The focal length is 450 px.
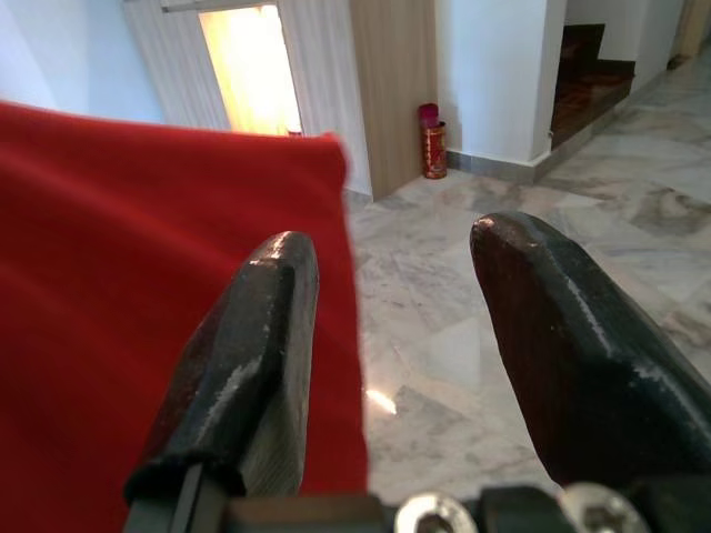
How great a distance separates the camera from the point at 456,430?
0.962 metres

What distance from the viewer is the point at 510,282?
81 mm

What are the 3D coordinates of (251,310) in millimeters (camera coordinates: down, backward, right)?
(7, -63, -15)

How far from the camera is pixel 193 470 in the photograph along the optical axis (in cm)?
5.4

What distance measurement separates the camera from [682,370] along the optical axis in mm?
61

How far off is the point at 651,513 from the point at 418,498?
28 mm

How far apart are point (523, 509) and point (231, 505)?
3.5cm

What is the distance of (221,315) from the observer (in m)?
0.064

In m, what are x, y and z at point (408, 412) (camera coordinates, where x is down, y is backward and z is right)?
(0.338, -1.010, 0.120)

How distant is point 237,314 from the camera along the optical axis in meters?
0.063

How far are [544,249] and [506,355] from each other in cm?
2.7

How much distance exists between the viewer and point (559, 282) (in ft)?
0.215

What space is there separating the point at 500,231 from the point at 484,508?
0.051 meters

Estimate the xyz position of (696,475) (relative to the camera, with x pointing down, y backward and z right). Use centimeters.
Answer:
(2.7, -5.7, 4.4)

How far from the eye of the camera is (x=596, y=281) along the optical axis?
0.065 m

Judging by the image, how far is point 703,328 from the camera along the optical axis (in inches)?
43.06
